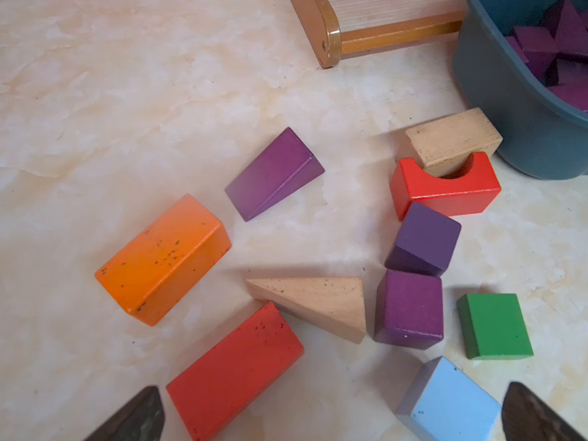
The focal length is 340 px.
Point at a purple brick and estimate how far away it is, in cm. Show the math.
Pixel: (283, 169)
Endpoints: (233, 203), (307, 148)
Span in pixels = √((307 − 233)² + (203 − 148)²) = 92 px
True span ≈ 5.9 cm
Distance = focal length × true span / span in pixels = 340 × 5.9 / 92 = 21.8 cm
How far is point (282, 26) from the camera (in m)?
0.310
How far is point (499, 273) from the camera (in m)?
0.206
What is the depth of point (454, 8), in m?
0.334
